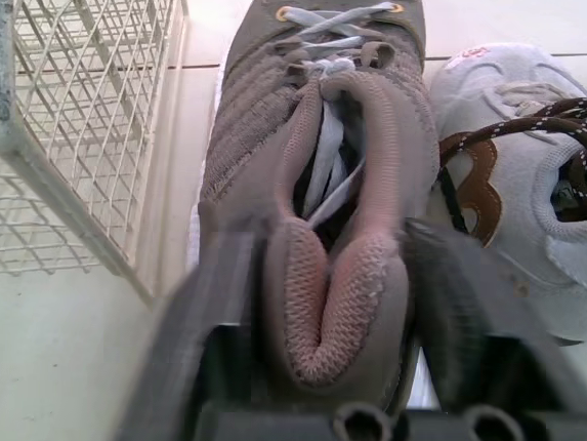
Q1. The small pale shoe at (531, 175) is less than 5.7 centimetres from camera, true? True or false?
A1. false

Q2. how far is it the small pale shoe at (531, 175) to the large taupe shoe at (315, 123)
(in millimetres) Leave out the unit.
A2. 88

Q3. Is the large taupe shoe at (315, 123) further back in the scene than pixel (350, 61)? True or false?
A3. false

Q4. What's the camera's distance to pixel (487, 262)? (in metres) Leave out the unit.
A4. 0.071

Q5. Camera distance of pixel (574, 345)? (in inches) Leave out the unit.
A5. 5.6

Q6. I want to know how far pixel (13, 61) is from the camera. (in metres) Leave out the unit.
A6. 0.085

